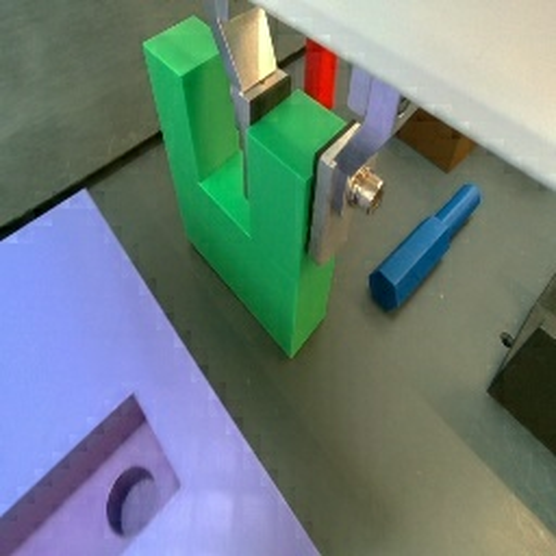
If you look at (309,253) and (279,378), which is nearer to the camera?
(309,253)

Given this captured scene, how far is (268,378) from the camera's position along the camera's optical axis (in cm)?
18.8

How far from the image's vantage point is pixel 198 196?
0.622 ft

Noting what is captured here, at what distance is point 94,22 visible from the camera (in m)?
0.259

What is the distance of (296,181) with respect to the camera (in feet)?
0.395

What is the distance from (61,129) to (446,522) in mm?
305

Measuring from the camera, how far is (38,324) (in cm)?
14.3

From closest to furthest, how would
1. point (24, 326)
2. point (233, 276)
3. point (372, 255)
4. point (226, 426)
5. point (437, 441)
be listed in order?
point (226, 426)
point (24, 326)
point (437, 441)
point (233, 276)
point (372, 255)

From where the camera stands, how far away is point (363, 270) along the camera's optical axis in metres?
0.223

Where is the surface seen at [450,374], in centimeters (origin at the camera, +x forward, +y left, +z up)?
(18.8, -10.0, -3.9)

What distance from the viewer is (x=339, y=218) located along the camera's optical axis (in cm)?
12.8

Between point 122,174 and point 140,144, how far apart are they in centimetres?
3.1

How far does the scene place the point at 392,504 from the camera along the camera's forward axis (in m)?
0.157

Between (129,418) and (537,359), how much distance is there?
0.178m

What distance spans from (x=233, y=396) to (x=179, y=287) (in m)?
0.068

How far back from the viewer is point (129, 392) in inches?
5.04

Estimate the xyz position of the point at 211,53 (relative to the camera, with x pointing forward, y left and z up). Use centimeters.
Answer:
(15.4, 2.7, 7.8)

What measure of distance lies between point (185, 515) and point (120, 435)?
44 mm

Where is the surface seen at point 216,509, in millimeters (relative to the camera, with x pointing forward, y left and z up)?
(109, 18, -55)

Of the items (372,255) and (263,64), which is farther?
(372,255)

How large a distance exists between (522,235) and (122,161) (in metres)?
0.307

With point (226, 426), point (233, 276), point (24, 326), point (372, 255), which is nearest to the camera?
point (226, 426)

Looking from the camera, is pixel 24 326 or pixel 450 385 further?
pixel 450 385
